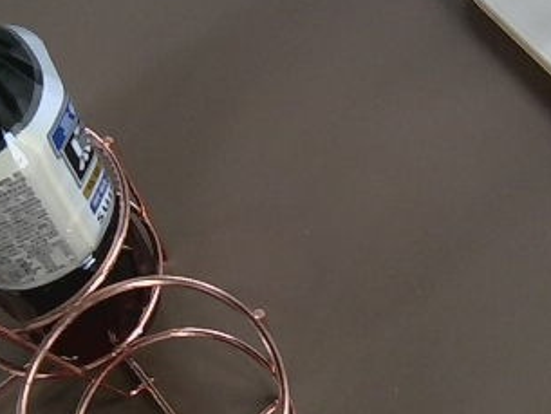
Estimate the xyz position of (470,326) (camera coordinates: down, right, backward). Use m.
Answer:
(0.053, 0.087, -0.370)

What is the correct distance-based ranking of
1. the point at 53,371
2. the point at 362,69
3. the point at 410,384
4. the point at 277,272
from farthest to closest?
the point at 362,69 > the point at 277,272 > the point at 410,384 > the point at 53,371

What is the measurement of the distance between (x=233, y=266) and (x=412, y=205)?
8.9 cm

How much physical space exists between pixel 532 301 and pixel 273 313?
0.116m

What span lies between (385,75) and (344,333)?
0.135 m

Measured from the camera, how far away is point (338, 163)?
408 mm

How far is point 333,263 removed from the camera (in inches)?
15.30

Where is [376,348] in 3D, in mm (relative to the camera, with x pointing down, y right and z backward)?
(63, 45, -370)

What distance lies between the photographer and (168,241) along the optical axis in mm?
403

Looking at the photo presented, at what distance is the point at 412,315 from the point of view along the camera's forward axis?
0.374 metres

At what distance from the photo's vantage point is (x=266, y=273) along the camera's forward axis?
1.280ft

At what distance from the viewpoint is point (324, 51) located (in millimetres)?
434

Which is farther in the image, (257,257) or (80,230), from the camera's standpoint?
(257,257)

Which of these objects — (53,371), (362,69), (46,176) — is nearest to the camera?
(46,176)

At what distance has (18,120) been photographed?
0.743 ft

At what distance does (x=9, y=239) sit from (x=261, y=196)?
0.173m

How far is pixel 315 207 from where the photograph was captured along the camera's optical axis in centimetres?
40.1

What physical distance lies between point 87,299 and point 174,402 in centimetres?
11.6

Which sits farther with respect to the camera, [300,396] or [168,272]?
[168,272]

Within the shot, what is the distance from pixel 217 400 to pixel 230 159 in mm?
119

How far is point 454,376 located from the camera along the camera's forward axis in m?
0.362

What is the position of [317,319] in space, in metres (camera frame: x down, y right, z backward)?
(0.051, 0.019, -0.379)
